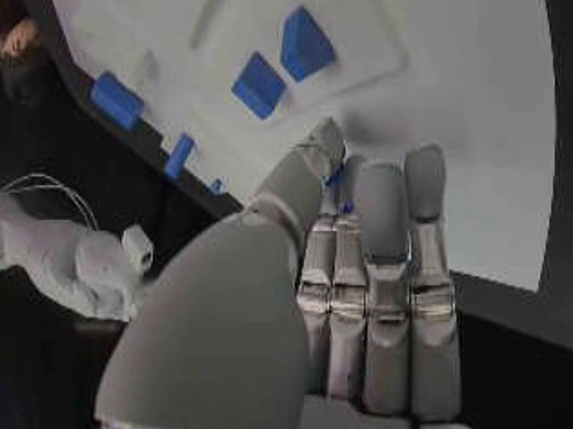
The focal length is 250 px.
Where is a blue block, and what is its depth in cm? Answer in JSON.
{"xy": [306, 49], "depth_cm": 7.5}
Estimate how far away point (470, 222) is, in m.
0.12
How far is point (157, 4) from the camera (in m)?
0.10
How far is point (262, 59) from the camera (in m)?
0.10
